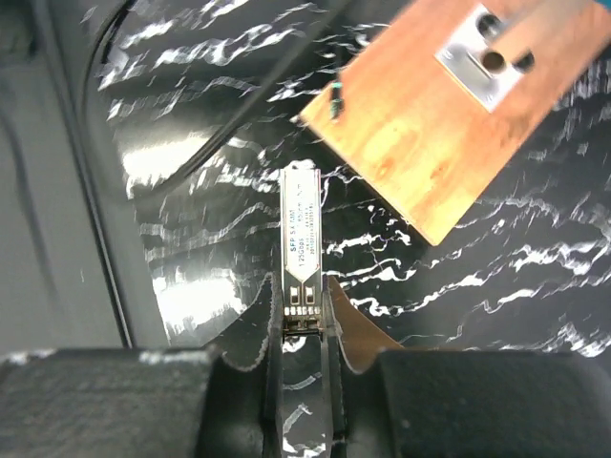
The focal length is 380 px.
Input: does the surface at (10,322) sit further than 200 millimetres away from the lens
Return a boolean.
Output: true
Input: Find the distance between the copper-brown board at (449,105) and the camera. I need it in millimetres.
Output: 452 millimetres
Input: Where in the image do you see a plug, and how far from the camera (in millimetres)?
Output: (301,239), 123 millimetres
